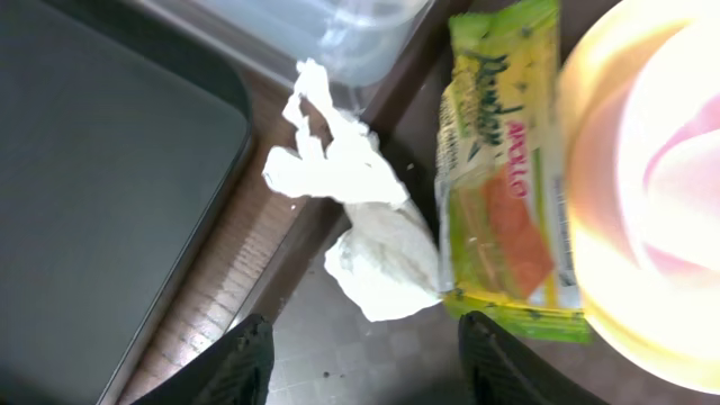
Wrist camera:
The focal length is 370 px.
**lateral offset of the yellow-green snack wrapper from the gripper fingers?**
right 5.3 centimeters

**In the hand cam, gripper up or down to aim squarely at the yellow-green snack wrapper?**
up

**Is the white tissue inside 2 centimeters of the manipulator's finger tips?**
no

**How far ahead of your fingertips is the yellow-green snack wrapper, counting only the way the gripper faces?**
6.3 centimeters

